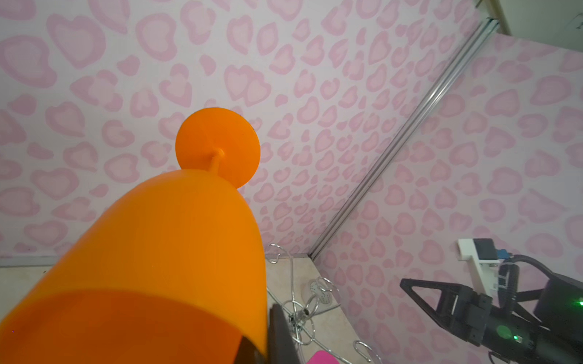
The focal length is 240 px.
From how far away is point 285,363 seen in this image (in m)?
0.065

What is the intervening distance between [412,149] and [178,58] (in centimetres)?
78.3

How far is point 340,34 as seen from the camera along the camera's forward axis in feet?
1.935

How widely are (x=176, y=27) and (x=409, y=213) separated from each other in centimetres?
83.8

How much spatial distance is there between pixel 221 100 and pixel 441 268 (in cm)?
77.9

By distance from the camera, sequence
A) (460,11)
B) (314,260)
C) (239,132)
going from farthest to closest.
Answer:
(314,260), (460,11), (239,132)

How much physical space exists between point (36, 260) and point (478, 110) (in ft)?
3.944

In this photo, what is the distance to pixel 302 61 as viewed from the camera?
577mm

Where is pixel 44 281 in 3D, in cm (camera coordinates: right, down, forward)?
(-6.6, 2.5, 5.9)

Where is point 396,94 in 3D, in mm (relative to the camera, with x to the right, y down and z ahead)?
(319, -256, 795)

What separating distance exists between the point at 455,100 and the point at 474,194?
0.280 meters

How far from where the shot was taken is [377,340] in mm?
890

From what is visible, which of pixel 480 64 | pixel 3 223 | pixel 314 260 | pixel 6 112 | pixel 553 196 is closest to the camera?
pixel 6 112

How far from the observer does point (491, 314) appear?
38.3 cm

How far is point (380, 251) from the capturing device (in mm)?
925

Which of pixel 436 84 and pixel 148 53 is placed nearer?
pixel 148 53

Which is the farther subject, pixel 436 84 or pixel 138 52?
pixel 436 84

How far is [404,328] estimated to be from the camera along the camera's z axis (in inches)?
33.07

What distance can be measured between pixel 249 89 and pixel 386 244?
699 millimetres

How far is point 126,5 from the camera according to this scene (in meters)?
0.359

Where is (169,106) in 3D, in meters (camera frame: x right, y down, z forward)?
(-0.253, -0.146, 0.475)

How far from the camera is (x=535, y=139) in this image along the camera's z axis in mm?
696

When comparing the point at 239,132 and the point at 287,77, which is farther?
the point at 287,77
